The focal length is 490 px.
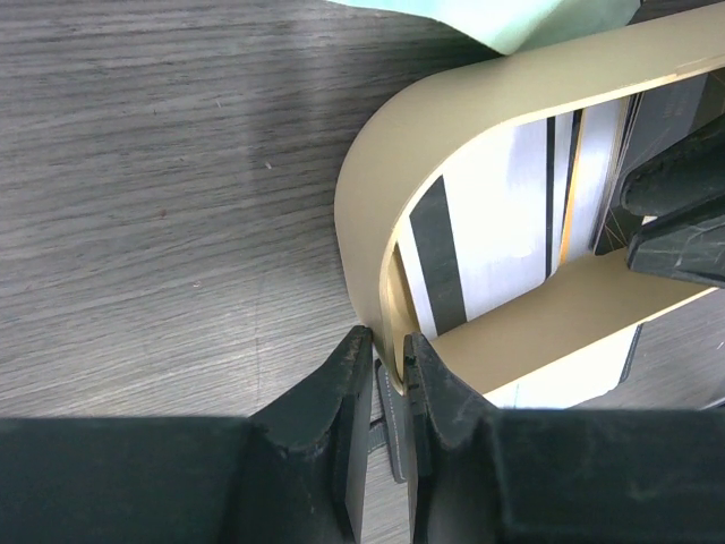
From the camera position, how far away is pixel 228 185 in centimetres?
13.4

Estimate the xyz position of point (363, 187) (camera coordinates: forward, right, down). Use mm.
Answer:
(122, 0, -21)

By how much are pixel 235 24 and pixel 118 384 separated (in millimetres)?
114

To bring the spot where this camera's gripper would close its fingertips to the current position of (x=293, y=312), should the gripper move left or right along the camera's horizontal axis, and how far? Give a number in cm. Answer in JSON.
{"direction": "left", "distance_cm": 3.0}

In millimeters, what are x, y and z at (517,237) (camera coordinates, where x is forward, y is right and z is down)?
(170, 55, -12)

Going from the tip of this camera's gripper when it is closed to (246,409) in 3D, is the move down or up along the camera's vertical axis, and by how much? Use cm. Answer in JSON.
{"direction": "down", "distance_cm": 3.4}

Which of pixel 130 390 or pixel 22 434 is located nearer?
pixel 22 434

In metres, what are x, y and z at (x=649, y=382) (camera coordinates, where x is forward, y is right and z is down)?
(0.340, 0.208, 0.080)

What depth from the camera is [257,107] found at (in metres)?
0.124

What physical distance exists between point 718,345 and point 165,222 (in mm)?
392

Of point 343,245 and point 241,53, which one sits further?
point 343,245

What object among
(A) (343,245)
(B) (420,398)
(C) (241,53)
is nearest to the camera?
(B) (420,398)

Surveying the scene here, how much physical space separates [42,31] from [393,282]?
107 mm

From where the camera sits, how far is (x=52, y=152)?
0.114m

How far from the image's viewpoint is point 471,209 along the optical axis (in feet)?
0.498

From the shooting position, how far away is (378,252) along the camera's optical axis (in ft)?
0.374

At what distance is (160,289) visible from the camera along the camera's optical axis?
0.145m

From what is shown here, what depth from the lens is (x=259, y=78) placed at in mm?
121

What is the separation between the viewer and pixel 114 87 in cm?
11.1

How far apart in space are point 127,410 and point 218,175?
90 mm

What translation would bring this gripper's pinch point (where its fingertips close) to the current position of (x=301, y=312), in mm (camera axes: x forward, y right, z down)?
(22, -28, -5)

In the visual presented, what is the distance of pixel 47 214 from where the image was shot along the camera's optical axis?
121 mm

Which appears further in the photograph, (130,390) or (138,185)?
(130,390)

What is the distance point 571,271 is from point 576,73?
101mm

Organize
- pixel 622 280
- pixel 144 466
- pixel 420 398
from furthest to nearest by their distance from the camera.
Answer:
1. pixel 622 280
2. pixel 420 398
3. pixel 144 466

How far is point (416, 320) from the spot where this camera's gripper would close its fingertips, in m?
0.027

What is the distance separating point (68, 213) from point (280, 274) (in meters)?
0.059
